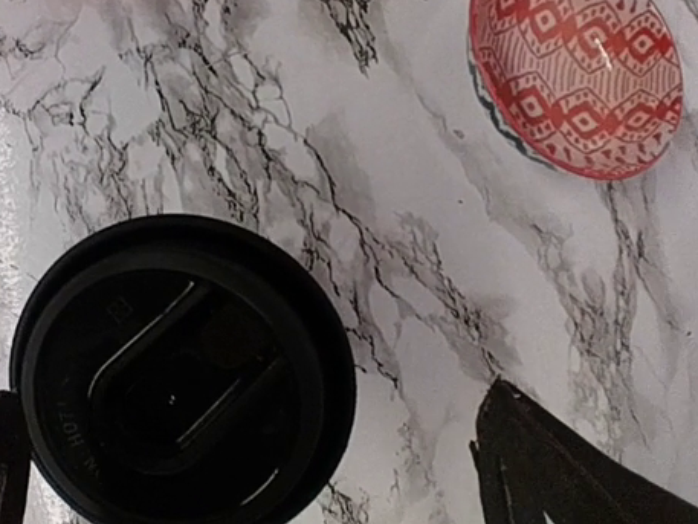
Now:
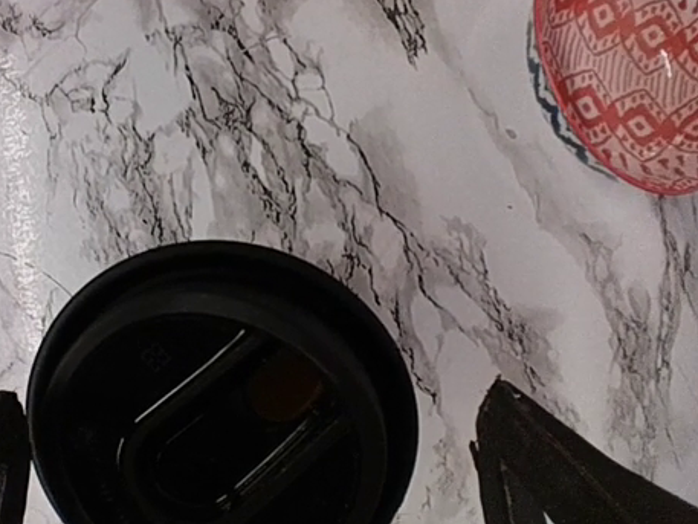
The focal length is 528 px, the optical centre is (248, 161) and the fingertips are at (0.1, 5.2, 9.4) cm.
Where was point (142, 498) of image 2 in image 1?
[110, 439]
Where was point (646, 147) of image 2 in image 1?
[590, 140]
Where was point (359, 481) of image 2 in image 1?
[299, 419]
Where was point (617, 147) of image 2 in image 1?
[562, 142]
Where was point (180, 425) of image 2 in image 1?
[142, 371]
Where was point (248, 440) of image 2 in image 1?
[201, 384]
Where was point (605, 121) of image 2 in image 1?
[550, 118]
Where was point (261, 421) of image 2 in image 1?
[213, 367]
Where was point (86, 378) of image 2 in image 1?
[61, 331]
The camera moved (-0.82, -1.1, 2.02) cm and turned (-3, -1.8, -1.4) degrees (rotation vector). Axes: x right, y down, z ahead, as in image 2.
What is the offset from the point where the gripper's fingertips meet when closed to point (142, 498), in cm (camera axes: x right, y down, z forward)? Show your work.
Same point in image 1: (110, 439)
Lens distortion: too large to triangulate
Estimated depth: about 9.0 cm
Right of the camera: about -2.1 cm
Down from the camera: about 6.8 cm
From the fingertips = (right, down, depth) - fingertips = (-2.1, 6.8, 9.0) - (0.1, 5.2, 9.4) = (-2.2, 1.6, -0.4) cm
If I closed now, would that point be between the fingertips? maybe
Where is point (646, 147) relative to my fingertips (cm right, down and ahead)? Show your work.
Same point in image 1: (590, 140)
Lens distortion: too large to triangulate
Estimated depth: about 19.7 cm
Right of the camera: about 18.5 cm
Down from the camera: about -0.7 cm
From the fingertips = (right, down, depth) - fingertips = (18.5, -0.7, 19.7) - (0.1, 5.2, 9.4) = (18.4, -5.9, 10.3) cm
If I closed now, would that point be between the fingertips? no
